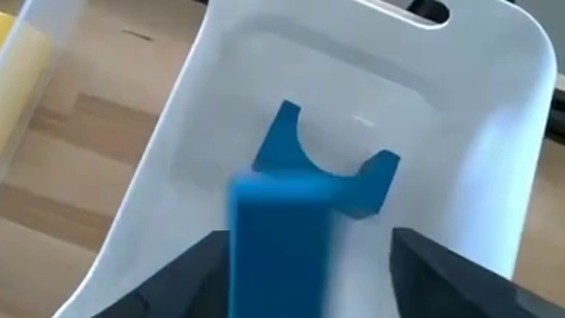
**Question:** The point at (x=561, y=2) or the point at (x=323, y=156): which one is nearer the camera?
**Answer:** point at (x=323, y=156)

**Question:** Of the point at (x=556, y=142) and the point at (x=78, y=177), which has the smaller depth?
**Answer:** point at (x=78, y=177)

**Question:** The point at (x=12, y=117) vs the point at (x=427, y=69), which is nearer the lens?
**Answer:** point at (x=12, y=117)

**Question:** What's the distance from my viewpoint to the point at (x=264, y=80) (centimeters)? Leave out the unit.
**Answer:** 24.9

